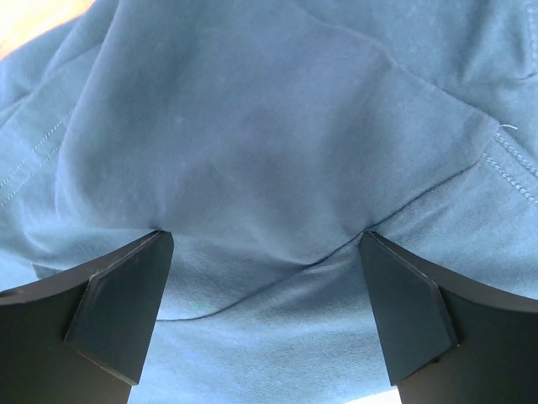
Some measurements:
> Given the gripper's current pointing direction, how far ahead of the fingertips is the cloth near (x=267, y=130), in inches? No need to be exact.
Something like 1 inch.
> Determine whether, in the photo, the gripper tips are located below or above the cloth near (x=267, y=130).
In the photo, the gripper tips are below the cloth near (x=267, y=130).
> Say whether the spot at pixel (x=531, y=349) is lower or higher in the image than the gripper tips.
In the image, the spot at pixel (x=531, y=349) appears lower than the gripper tips.
